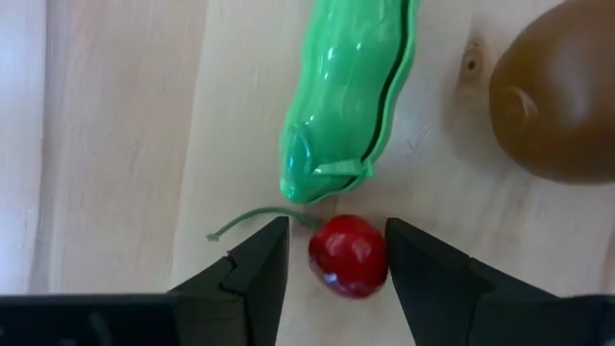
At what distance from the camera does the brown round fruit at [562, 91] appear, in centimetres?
Approx. 7.1 centimeters
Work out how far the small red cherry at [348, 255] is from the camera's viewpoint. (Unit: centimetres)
Approx. 9.6 centimeters
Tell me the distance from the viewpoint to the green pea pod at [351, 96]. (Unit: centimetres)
Approx. 8.3 centimeters
